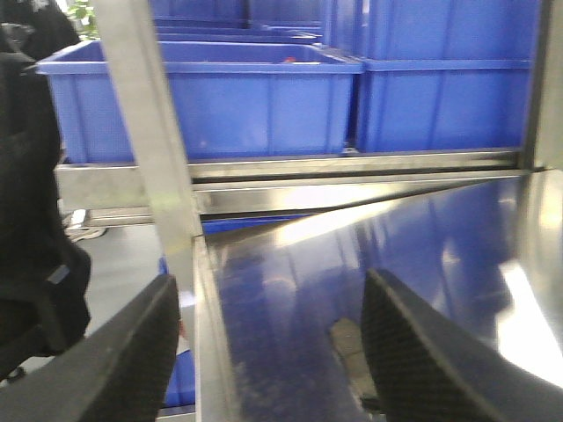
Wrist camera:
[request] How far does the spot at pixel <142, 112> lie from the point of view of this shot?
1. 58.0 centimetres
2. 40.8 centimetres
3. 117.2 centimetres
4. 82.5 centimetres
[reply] 1
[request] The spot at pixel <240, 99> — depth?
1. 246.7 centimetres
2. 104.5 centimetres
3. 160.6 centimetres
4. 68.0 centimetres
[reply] 4
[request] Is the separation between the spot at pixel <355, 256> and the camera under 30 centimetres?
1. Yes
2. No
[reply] 2
